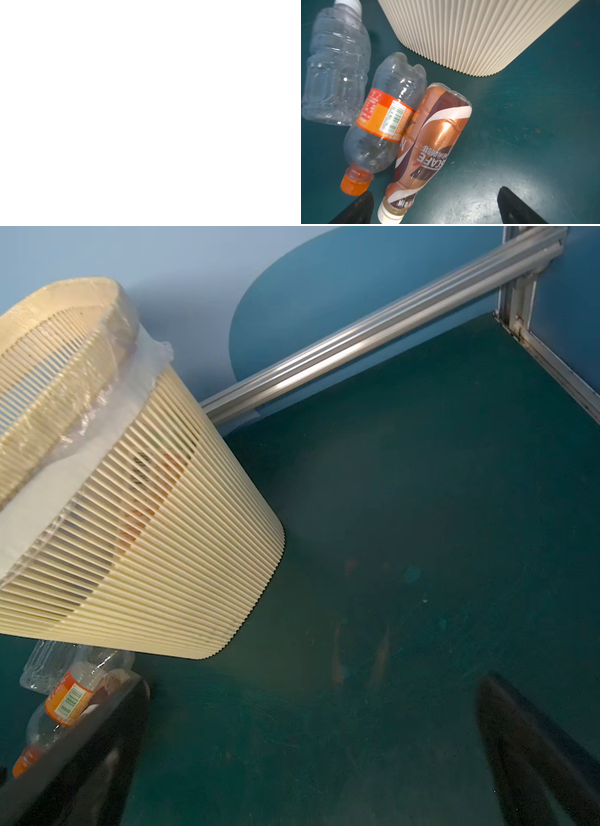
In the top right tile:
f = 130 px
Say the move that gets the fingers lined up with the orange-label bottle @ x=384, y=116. 48 mm to the left, 35 mm up
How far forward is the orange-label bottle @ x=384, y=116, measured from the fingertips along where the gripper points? about 55 mm
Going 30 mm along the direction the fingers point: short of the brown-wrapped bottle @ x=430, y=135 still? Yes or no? yes
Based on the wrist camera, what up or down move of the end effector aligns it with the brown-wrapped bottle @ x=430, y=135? 22 mm up
